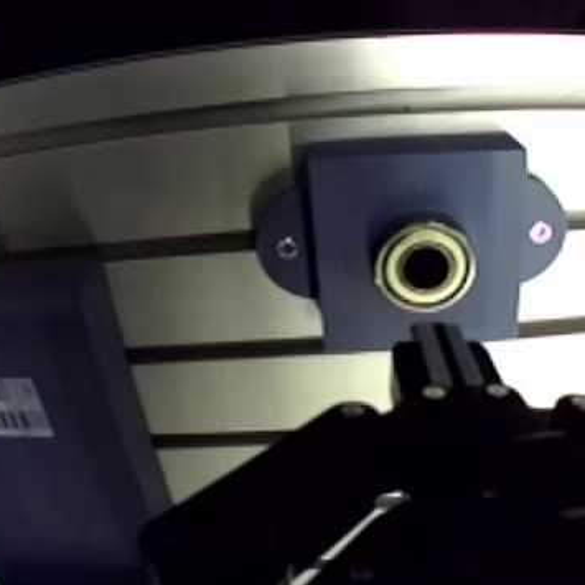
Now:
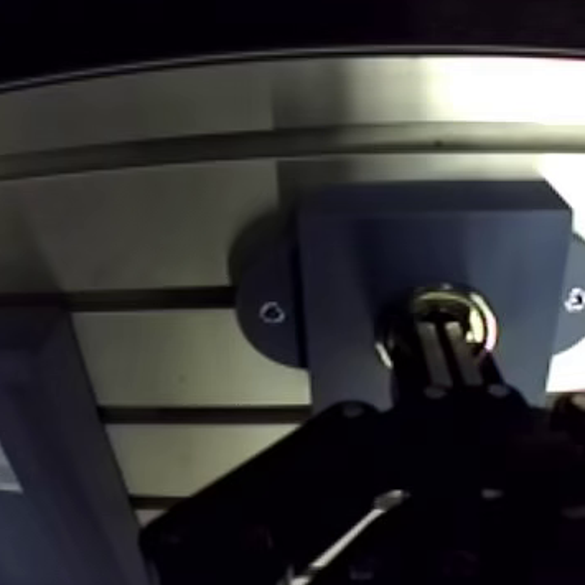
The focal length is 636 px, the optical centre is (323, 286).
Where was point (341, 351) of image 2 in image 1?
[346, 282]
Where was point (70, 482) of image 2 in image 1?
[101, 423]
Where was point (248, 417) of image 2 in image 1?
[263, 351]
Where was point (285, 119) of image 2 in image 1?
[293, 89]
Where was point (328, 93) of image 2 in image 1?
[327, 67]
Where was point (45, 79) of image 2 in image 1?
[90, 61]
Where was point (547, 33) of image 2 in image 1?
[500, 14]
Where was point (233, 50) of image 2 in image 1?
[248, 34]
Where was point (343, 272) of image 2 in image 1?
[342, 209]
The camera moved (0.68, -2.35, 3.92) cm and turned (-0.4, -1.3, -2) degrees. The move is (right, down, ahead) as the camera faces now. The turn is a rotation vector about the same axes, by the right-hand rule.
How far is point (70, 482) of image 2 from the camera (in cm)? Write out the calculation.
In image 1: (101, 423)
Lens distortion: too large to triangulate
Depth ≈ 24.0 cm
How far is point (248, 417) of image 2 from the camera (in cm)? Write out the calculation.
In image 1: (263, 351)
Lens distortion: small
Corrected for the turn = (263, 351) rotated by (0.4, 1.3, 2) degrees = (275, 345)
Disparity in y = 345 - 417 = -72 px
Pixels from centre = 345 - 286 = 59 px
Depth = (focal length · move down - pixels from centre · move ahead) / disparity = (636 · (-2.35) - 59 · 3.92) / (-72) = (-1494.6 - 231.28) / (-72) = -1725.88 / (-72) = 24.0 cm
